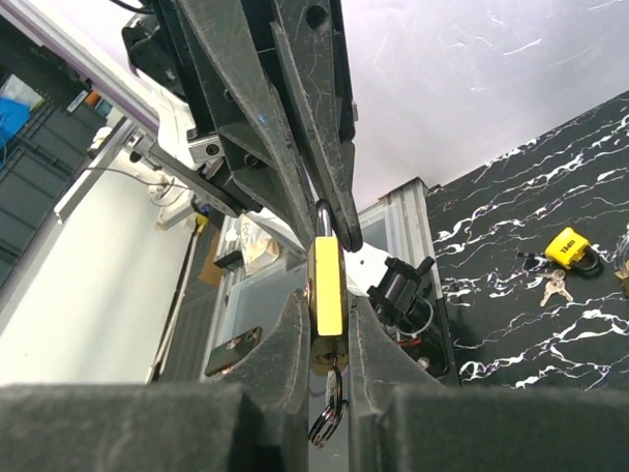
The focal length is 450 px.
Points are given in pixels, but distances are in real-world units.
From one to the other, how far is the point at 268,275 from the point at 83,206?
1.985 metres

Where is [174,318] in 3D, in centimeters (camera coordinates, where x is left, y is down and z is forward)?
(85.7, 50.6, 279.5)

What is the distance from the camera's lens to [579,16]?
653 mm

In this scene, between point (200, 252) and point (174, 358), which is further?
point (200, 252)

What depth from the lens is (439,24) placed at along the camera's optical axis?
0.678m

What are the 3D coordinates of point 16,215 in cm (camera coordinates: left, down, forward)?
(145.9, -9.8, 226.4)

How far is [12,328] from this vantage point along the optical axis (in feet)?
6.699

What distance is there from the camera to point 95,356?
2.292m

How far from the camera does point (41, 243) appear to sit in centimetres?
232.0

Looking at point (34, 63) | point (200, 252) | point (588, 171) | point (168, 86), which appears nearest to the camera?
point (168, 86)

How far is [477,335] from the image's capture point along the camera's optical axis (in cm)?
62.1

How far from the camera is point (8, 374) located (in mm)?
1957

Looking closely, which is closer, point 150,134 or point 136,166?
point 150,134

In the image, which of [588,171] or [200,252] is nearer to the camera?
[588,171]

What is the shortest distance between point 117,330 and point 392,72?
2.220 metres

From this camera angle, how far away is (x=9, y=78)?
2.760 metres

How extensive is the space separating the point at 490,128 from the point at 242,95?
2.453ft

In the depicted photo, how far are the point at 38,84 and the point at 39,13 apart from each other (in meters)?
0.286

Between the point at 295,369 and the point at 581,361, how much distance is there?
1.802 feet

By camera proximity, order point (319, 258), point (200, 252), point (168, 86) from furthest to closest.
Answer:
1. point (200, 252)
2. point (168, 86)
3. point (319, 258)

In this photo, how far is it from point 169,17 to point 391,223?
738 millimetres

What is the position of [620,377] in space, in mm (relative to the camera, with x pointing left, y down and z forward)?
(-342, 158, 476)

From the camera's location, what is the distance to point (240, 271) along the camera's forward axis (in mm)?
1149
